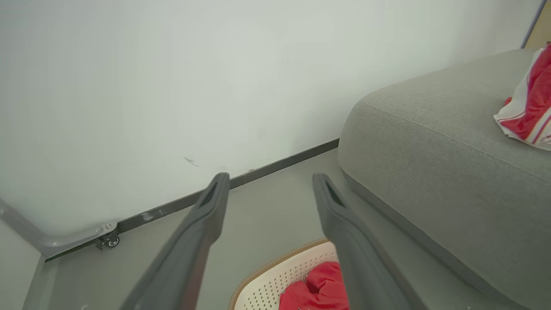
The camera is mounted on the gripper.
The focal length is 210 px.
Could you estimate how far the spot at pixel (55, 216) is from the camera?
24.0 inches.
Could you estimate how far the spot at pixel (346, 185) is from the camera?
32.3 inches.
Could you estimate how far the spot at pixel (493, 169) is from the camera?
14.0 inches.
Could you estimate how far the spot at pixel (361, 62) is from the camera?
33.1 inches.
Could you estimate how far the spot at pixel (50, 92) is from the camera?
19.0 inches.
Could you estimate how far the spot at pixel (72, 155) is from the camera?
22.2 inches.
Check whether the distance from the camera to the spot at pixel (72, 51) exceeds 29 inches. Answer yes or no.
No.
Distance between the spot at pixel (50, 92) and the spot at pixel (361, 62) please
39.4 inches.
